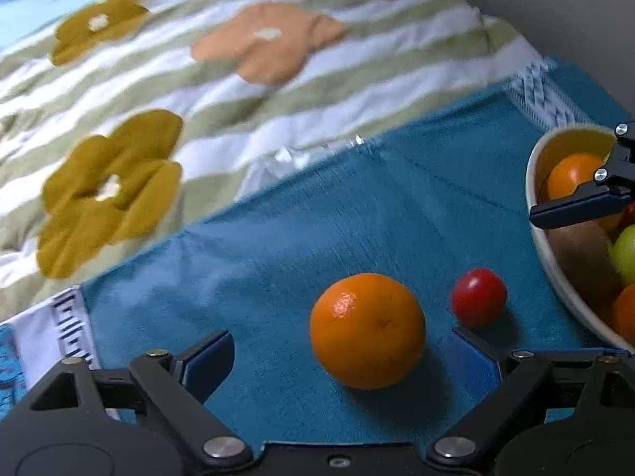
For a two-finger grasp, how wide is the orange?

approx. 5.6 centimetres

I need to know which of the teal cloth and the orange is farther from the camera.

the teal cloth

How far do you reckon the orange at (368,330) is from the teal cloth at (253,259)?

approx. 9.6 centimetres

